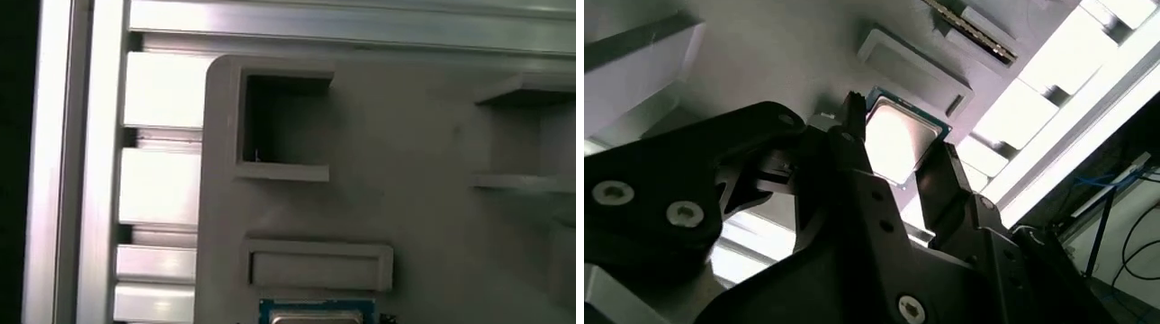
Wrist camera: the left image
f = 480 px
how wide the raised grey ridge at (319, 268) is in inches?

approx. 0.7 inches

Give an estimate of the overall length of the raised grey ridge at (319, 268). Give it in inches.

approx. 2.1 inches

